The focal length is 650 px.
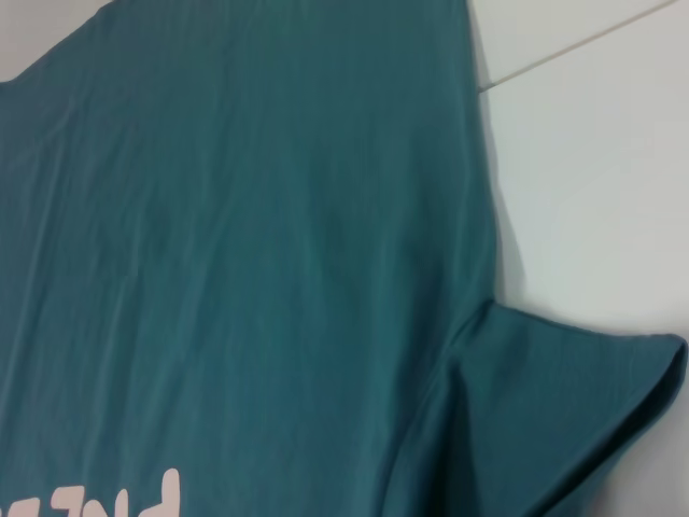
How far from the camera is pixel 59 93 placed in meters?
0.604

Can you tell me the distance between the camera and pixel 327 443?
10.67 inches

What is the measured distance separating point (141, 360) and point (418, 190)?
0.187m

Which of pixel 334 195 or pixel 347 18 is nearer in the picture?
pixel 334 195

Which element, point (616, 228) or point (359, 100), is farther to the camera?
point (359, 100)

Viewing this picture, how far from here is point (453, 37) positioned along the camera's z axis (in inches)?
13.27

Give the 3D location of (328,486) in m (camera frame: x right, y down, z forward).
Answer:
(-0.009, 0.090, 0.262)

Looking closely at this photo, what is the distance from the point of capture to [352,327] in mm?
293

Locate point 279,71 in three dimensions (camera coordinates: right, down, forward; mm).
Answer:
(-45, -121, 416)

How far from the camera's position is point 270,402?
30.3 cm

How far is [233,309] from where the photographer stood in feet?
1.136

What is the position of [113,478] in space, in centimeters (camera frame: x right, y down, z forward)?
(-12.4, 11.3, 34.4)

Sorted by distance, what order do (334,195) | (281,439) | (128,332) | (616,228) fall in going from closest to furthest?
1. (616,228)
2. (281,439)
3. (334,195)
4. (128,332)

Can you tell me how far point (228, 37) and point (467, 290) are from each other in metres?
0.301

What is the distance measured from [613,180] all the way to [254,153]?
21.5cm

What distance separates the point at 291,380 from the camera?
0.301 metres

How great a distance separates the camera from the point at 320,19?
414 mm

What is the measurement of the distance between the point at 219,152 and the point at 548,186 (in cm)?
22.5

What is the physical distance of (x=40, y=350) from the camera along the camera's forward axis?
43.9 cm

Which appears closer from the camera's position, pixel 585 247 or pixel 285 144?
pixel 585 247

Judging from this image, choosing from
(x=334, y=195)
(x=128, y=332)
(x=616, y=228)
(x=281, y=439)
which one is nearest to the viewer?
(x=616, y=228)

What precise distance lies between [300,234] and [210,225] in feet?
0.248

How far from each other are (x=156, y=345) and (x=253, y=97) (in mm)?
168
